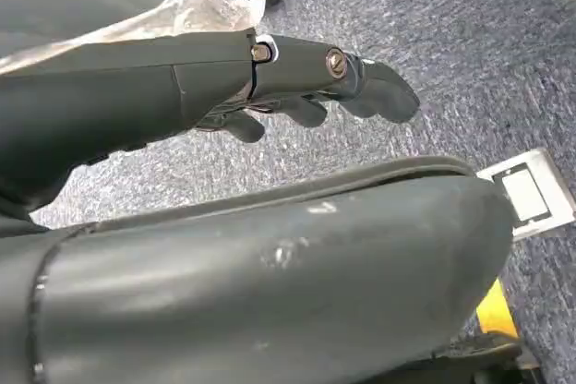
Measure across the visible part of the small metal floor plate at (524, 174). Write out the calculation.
Physical size ≈ 12.4 cm
Edge pixels: (510, 159), (548, 229)
Apparent size = √((548 − 510)² + (229 − 159)²) = 80 px
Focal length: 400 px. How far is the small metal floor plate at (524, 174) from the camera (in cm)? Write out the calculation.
Depth = focal length × physical size / apparent size = 400 × 12.4 / 80 = 62.0 cm
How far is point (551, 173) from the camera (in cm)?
60.4
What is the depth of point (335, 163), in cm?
79.0
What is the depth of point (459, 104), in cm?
70.6
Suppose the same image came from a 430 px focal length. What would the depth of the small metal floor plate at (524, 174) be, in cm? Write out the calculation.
Depth = focal length × physical size / apparent size = 430 × 12.4 / 80 = 66.7 cm
